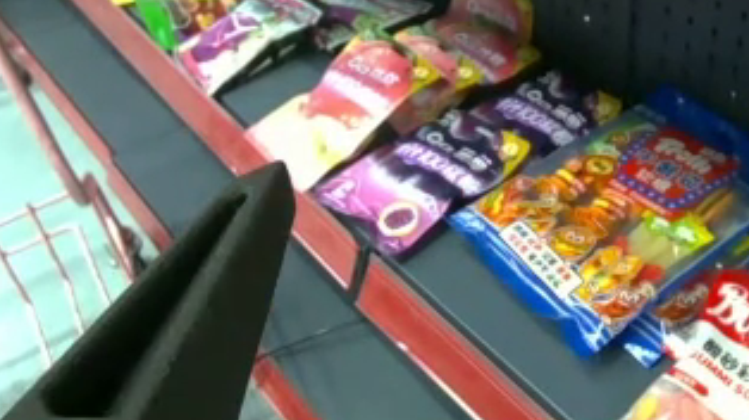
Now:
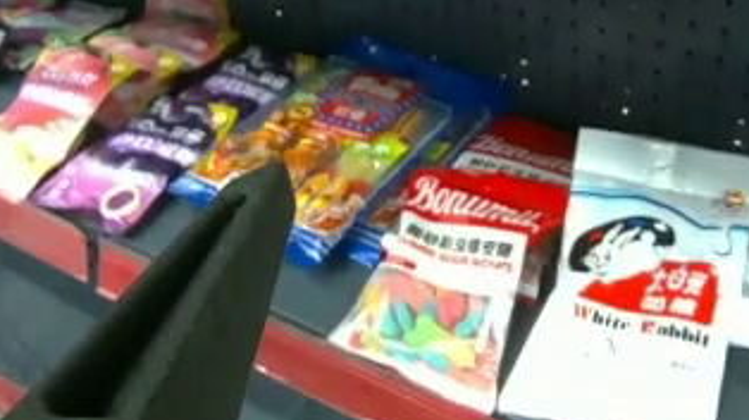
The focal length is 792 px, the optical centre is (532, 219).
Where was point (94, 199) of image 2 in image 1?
[374, 210]
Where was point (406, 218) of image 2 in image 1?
[704, 329]
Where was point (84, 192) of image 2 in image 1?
[365, 200]
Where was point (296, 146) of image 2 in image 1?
[589, 205]
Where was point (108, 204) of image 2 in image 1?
[387, 219]
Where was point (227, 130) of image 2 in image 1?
[517, 165]
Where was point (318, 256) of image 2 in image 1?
[596, 344]
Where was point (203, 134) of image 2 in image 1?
[490, 163]
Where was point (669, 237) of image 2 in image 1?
out of view
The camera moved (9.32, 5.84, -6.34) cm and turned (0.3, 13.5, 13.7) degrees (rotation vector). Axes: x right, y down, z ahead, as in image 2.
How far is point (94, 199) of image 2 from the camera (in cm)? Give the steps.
Match in image 1: (374, 210)
Lens distortion: small
With the camera's turn undone = (374, 210) rotated by (-0.3, -13.5, -13.7) degrees = (171, 278)
Disparity in y = 278 - 199 = 79 px
Pixels from centre = 278 - 219 = 59 px
Depth = (focal length * move down - pixels from centre * move ahead) / disparity = (792 * 5.84 - 59 * (-6.34)) / 79 = (4625.28 - (-374.06)) / 79 = 4999.34 / 79 = 63.3 cm
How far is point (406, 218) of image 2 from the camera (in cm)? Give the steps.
Match in image 1: (704, 329)
Lens distortion: small
With the camera's turn undone = (704, 329) rotated by (-0.3, -13.5, -13.7) degrees = (538, 309)
Disparity in x = 538 - 406 = 132 px
Pixels from centre = 538 - 532 = 6 px
Depth = (focal length * move right - pixels from centre * move ahead) / disparity = (792 * 9.32 - 6 * (-6.34)) / 132 = (7381.44 - (-38.04)) / 132 = 7419.48 / 132 = 56.2 cm
